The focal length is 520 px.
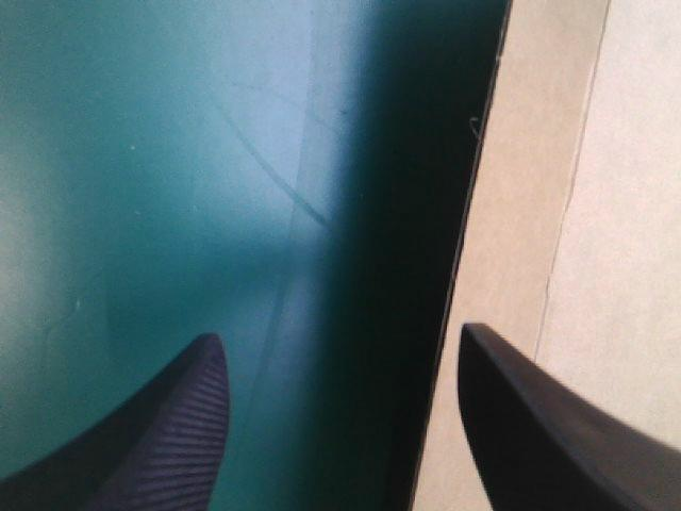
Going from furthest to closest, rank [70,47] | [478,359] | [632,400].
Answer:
[632,400]
[70,47]
[478,359]

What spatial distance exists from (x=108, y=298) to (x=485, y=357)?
122mm

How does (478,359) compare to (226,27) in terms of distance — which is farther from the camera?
(226,27)

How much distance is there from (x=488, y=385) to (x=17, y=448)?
152 millimetres

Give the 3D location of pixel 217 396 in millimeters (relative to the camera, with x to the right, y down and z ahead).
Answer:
(-24, 34, 108)

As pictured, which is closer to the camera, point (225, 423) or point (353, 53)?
point (225, 423)

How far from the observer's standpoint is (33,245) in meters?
0.16

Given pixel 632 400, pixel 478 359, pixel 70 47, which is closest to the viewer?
pixel 478 359

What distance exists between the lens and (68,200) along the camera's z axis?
6.35 inches

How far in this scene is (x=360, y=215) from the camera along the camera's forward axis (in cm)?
19.3

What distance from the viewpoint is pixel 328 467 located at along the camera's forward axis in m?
0.20

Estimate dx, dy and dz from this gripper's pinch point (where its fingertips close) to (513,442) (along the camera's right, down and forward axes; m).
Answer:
(0.028, 0.004, -0.031)

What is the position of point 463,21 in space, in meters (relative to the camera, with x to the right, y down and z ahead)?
(0.047, -0.077, 0.197)

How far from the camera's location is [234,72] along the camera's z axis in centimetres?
17.2

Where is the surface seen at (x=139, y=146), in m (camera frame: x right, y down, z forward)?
(-0.062, -0.026, 0.166)

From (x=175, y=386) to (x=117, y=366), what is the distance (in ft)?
0.30

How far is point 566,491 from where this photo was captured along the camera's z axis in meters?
0.07

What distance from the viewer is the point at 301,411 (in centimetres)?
19.4

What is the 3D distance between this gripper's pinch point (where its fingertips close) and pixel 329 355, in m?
0.08

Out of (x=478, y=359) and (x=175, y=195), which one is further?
(x=175, y=195)

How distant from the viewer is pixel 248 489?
0.19 metres

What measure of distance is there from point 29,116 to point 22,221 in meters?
0.03

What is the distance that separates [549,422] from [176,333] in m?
0.13

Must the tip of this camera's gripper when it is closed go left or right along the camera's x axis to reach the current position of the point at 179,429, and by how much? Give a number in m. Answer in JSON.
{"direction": "left", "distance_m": 0.027}

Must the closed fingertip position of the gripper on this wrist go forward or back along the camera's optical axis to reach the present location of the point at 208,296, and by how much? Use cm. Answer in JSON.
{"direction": "forward", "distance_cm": 5.8}

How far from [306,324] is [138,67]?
10.2 centimetres

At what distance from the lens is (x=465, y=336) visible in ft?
0.37
